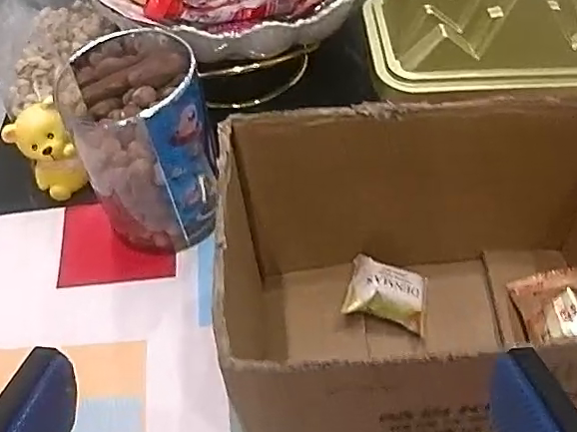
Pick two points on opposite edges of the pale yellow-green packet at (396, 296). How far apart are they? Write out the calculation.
Actual size ≈ 5.1 cm
Opposite edges: (348, 283), (425, 304)
Size in the image = sqrt((425 - 348)^2 + (304 - 283)^2) = 80 px
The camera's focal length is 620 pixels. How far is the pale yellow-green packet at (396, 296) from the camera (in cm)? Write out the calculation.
Distance from the camera = focal length * actual size / size in the image = 620 * 5.1 / 80 = 39.5 cm
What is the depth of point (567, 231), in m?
0.402
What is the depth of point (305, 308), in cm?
40.6
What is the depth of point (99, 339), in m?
0.417
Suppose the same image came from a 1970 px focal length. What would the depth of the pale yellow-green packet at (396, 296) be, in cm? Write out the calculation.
Distance from the camera = focal length * actual size / size in the image = 1970 * 5.1 / 80 = 125.6 cm
